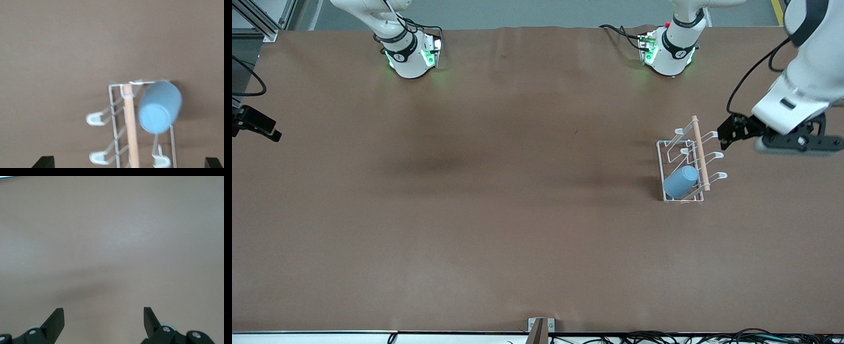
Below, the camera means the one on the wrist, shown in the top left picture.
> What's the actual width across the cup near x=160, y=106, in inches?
roughly 2.7 inches
